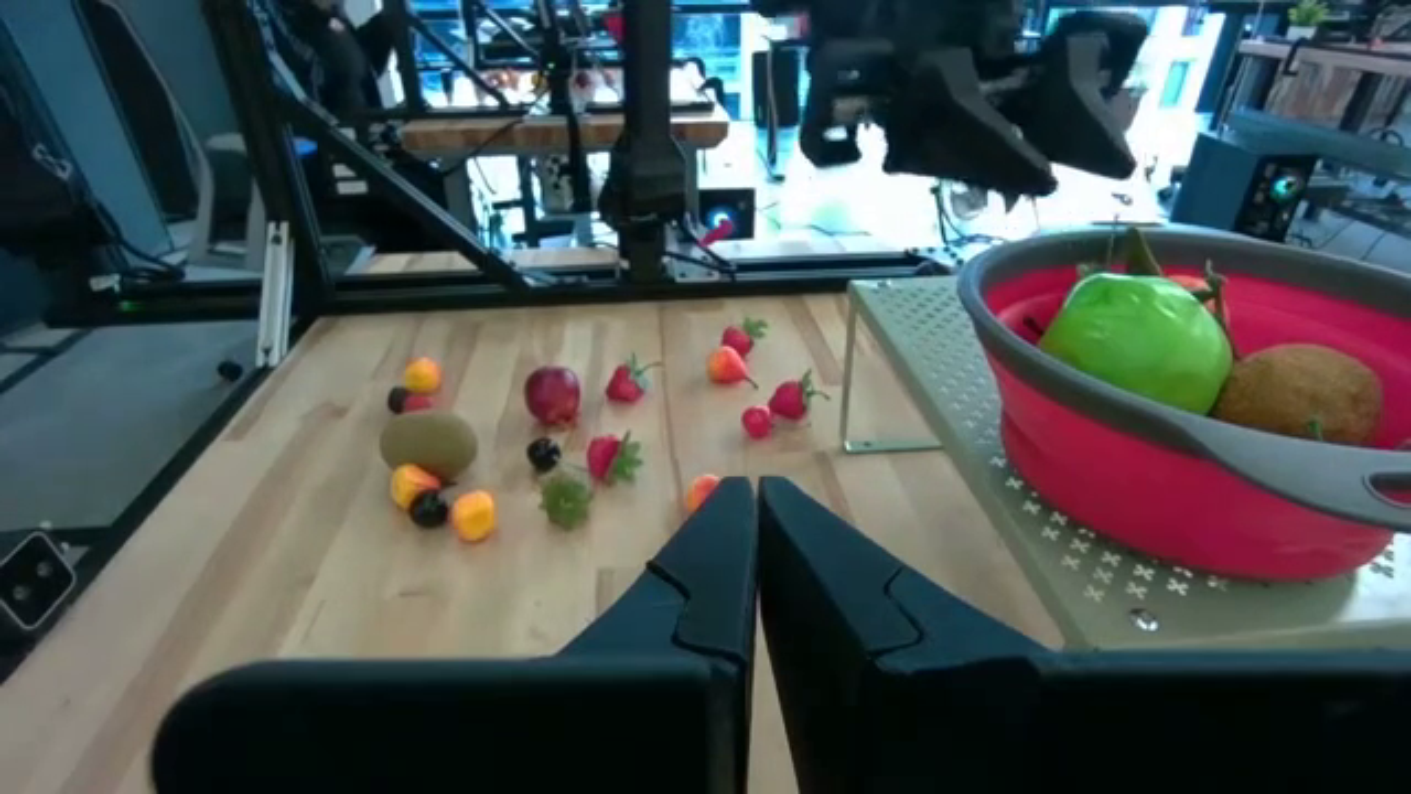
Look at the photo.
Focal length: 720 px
Question: If the gripper is at the image centre, which way, left or right, must it move in the image to reach the kiwi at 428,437?
Answer: left

Question: If someone pokes the right side of the kiwi from the camera's perspective, does it slide closer or farther with respect to the green apple?
Answer: farther

Question: If the dark round fruit at 545,453 and the green apple swapped places, would the dark round fruit at 545,453 look bigger to the camera afterward?
Answer: yes

Question: If the green apple were moved to the other side of the dark round fruit at 545,453, which way would it travel in the picture, left or right?
Answer: left

